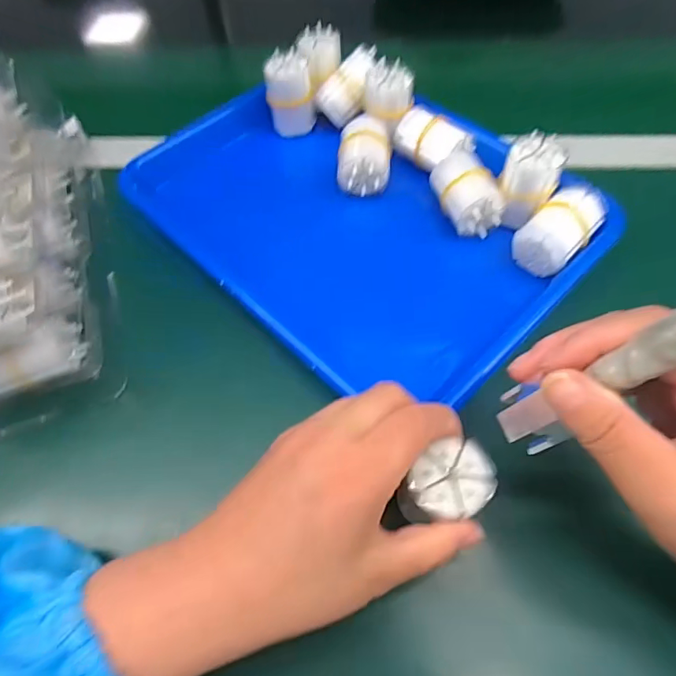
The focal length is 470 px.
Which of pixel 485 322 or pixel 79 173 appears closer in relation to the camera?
pixel 485 322

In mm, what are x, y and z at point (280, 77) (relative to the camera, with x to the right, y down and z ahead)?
(-48, -218, 396)

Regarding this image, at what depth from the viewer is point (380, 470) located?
0.643ft

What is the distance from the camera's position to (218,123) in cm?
42.8

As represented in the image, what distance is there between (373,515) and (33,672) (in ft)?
0.431

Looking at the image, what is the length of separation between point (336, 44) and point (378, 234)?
17.9 centimetres

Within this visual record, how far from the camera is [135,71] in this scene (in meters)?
1.958

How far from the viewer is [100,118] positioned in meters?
1.919

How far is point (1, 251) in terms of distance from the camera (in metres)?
0.288

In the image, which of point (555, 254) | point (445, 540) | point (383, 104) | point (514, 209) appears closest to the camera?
point (445, 540)

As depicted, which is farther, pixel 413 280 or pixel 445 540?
pixel 413 280

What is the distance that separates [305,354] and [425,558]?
0.435ft

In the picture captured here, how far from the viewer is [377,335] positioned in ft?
1.136

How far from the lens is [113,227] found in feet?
1.319

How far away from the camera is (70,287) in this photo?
1.099 ft

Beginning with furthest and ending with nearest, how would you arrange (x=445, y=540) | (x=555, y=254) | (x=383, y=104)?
1. (x=383, y=104)
2. (x=555, y=254)
3. (x=445, y=540)

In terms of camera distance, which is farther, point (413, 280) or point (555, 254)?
point (413, 280)

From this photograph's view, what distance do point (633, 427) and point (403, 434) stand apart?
87 millimetres

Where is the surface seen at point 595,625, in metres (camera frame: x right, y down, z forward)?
(0.143, 0.159, 0.263)

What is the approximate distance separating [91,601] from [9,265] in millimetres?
208

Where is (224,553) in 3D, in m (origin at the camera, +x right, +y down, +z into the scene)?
(-0.046, 0.088, 0.192)

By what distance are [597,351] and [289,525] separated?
140 millimetres

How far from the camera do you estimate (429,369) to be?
329 mm
